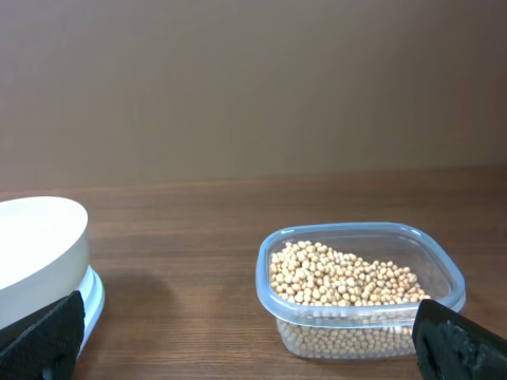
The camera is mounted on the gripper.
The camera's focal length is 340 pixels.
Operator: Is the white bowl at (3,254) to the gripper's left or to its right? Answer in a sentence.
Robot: Aligning the TCP with the white bowl at (3,254) requires a shift to the left.
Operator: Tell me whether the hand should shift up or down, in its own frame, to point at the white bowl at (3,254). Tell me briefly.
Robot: You'd move down.
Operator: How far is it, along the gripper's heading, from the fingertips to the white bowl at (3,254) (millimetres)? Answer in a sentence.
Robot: Depth-wise, along the approach, the white bowl at (3,254) lies in front of the fingers by 228 millimetres.
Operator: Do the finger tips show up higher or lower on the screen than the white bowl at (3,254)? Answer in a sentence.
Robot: The finger tips are lower in the picture.
